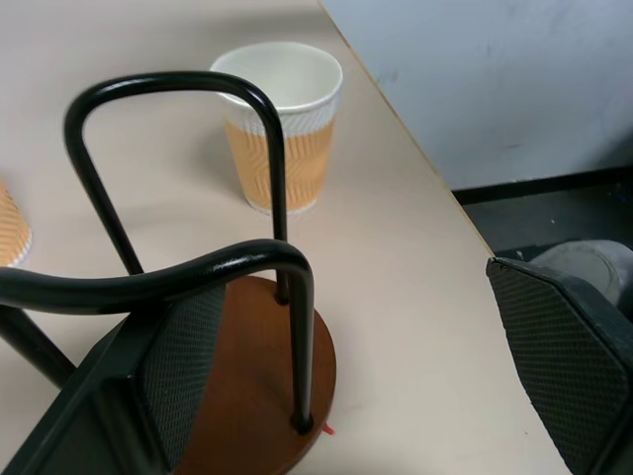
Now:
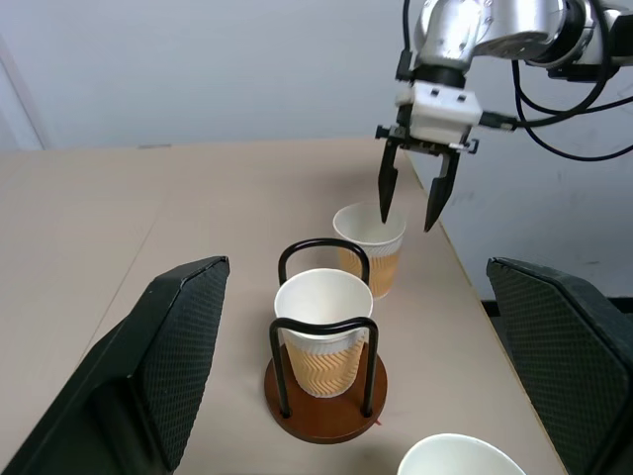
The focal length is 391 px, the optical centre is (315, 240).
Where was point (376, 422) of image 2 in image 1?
[324, 430]
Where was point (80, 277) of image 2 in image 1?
out of view
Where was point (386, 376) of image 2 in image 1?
[333, 347]
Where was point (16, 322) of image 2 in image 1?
out of view
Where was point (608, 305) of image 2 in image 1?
on the gripper
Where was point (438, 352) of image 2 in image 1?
[409, 285]
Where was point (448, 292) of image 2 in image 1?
[407, 187]
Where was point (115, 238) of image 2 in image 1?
out of view
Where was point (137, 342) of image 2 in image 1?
on the gripper
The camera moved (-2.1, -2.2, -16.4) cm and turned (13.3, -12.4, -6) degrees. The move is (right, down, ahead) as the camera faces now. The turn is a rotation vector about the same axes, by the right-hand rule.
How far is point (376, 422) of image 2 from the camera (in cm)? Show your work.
Match in image 1: (324, 430)
Lens distortion: small
With the camera's turn undone = (324, 430) rotated by (-13.3, 12.4, 6) degrees = (390, 571)
Shift in y = 571 - 422 = 149 px
Pixels from centre = 571 - 240 = 331 px
Depth = (focal length * move down - pixels from centre * move ahead) / shift = (391 * (-2.2) - 331 * (-16.4)) / 149 = (-860.2 - (-5428.4)) / 149 = 4568.2 / 149 = 30.7 cm
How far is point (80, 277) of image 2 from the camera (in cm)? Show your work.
Match in image 1: out of view, so can't triangulate
Depth ~ 45.9 cm
